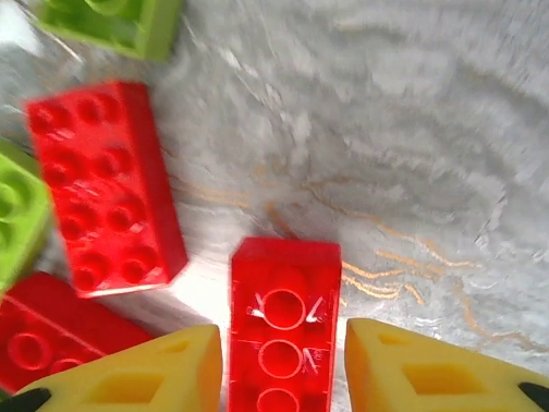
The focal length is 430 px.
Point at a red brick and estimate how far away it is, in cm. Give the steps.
Location: (283, 289)
Endpoints: (229, 338), (334, 341)
Span in the image = √((334 − 229)² + (341 − 338)²) = 105 px
Real span ≈ 2.9 cm
Depth = focal length × real span / span in the image = 430 × 2.9 / 105 = 11.9 cm
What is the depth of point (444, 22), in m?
0.125
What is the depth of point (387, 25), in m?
0.127
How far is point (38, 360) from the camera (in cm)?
13.8
